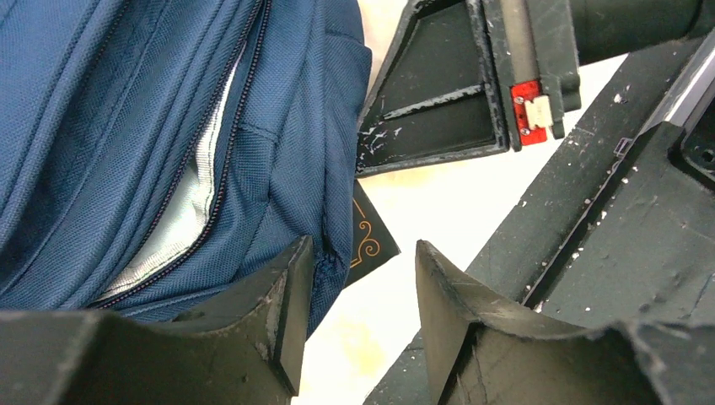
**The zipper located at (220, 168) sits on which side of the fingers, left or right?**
Left

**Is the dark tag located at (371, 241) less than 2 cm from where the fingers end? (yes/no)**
No

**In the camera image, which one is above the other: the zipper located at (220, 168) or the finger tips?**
The zipper located at (220, 168)

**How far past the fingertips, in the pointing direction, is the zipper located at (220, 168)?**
~2.2 cm

